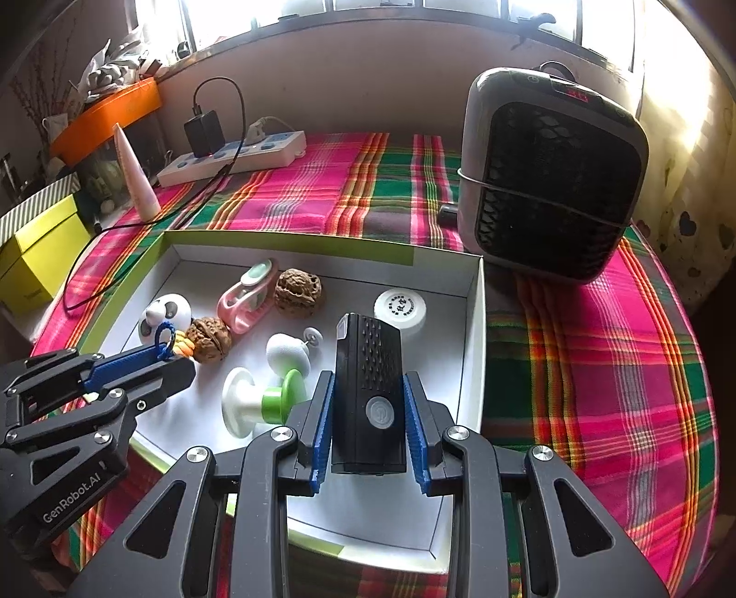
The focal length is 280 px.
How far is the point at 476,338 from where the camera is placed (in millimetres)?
123

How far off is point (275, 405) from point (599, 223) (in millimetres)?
193

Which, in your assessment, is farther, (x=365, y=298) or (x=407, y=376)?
(x=365, y=298)

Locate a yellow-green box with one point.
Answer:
[37,258]

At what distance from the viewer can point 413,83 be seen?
0.333m

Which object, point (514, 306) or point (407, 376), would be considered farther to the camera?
point (514, 306)

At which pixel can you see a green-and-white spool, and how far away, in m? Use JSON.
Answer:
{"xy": [262, 405], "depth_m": 0.109}

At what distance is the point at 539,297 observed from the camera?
0.163 meters

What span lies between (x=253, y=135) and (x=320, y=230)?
236 millimetres

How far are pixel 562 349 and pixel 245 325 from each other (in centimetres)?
19.0

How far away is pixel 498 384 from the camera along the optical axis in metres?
0.133

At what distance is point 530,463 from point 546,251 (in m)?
0.132

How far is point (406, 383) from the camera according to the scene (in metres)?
0.107

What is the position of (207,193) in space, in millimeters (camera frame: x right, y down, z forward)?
(-199, -145, 294)

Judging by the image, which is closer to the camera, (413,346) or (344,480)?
(344,480)

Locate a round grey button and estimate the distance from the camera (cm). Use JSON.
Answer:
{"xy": [380, 412], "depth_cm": 9.9}

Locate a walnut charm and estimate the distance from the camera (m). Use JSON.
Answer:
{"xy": [209, 338], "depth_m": 0.136}

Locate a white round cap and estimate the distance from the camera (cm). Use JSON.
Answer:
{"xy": [399, 308], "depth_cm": 14.2}

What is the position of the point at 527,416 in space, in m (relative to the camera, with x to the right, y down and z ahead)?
(0.082, 0.055, 0.120)

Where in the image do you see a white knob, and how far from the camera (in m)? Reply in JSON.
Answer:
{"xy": [286, 352], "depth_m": 0.126}

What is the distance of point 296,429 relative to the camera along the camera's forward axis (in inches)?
3.18

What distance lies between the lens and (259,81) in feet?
1.136

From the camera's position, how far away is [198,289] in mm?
188
